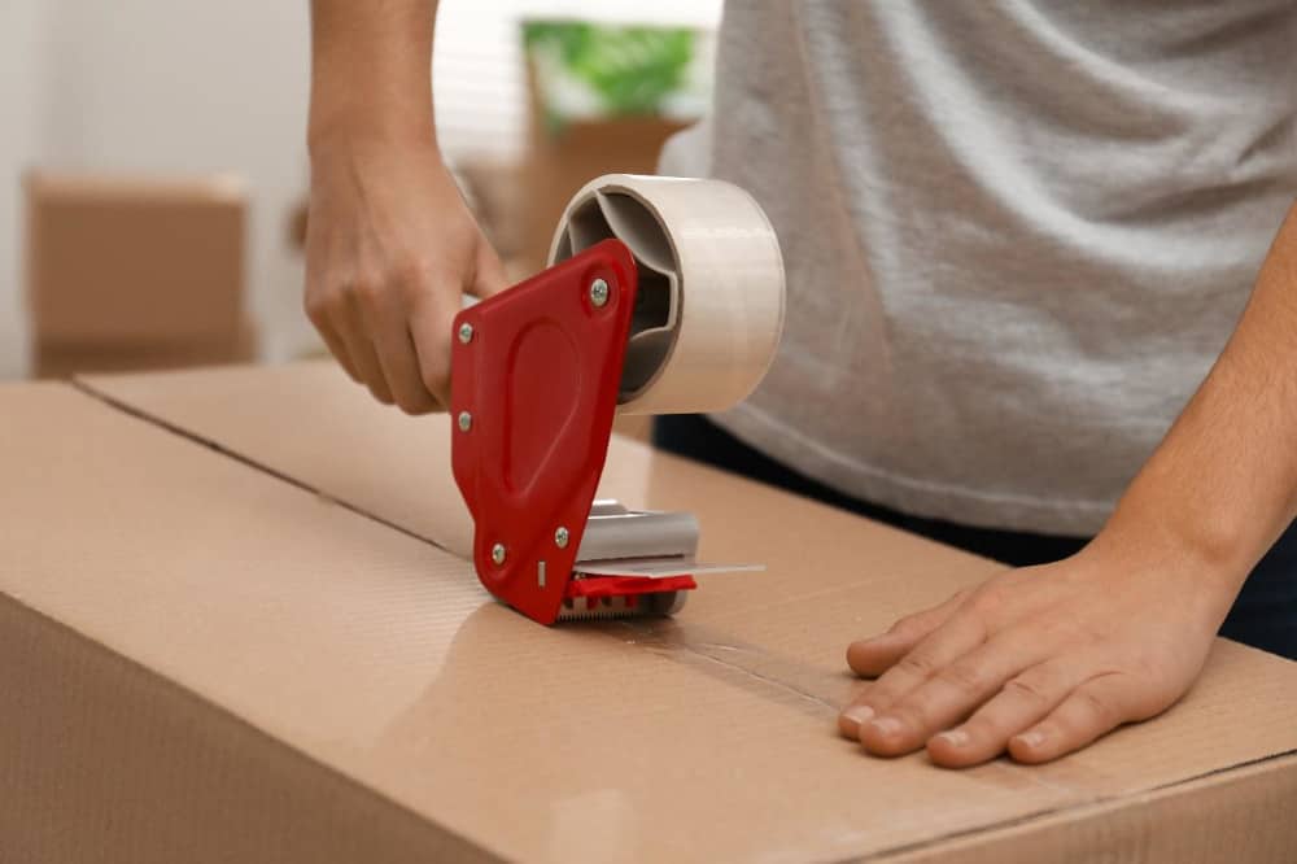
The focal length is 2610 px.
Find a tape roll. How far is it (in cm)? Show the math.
Location: (685, 286)
Edge pixels: (643, 177), (732, 405)
Span in the image = √((732 - 643)² + (405 - 177)²) = 245 px
Actual span ≈ 10.3 cm
Distance from the camera = focal length × actual span / span in the image = 2610 × 10.3 / 245 = 109.7 cm
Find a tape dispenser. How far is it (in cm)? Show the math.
Location: (598, 362)
Edge pixels: (516, 607), (695, 179)
Span in the image = √((695 - 516)² + (607 - 179)²) = 464 px
Actual span ≈ 20.0 cm
Distance from the camera = focal length × actual span / span in the image = 2610 × 20.0 / 464 = 112.5 cm
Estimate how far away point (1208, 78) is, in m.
1.302
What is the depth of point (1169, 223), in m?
1.315
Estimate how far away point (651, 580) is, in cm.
113.1
